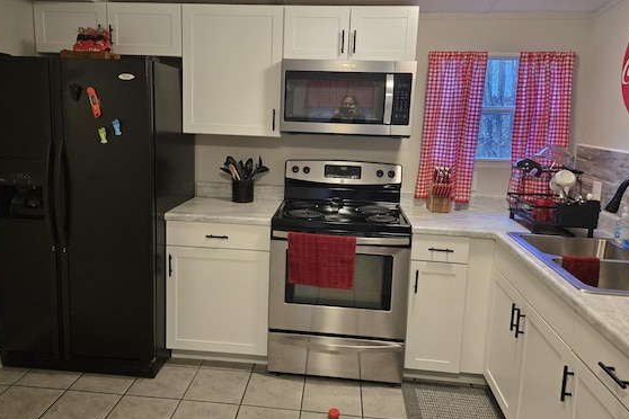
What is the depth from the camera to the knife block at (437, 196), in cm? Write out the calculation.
Edges: (439, 183), (439, 213)
Physical span parallel to the image plane ≈ 18.5 cm
Span in pixels = 213 - 183 = 30 px
Focal length ≈ 450 px
Distance = focal length · physical span / span in pixels = 450 · 18.5 / 30 = 277.5 cm
